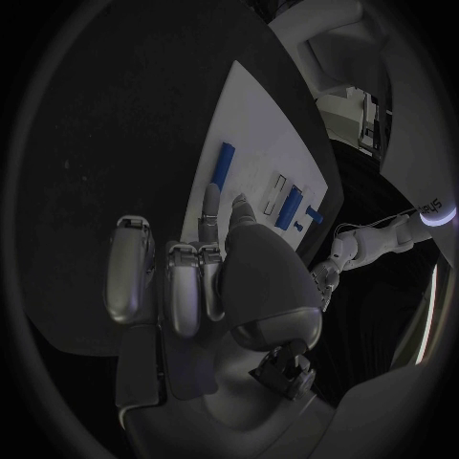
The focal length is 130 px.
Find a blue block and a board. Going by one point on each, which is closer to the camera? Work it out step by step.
Blue block: at (290, 207), depth ≈ 20.6 cm
Board: at (259, 134), depth ≈ 14.9 cm
Depths: 14.9 < 20.6
Closer to the camera: board
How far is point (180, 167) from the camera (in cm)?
12.8
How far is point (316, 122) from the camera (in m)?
0.181
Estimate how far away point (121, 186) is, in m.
0.107
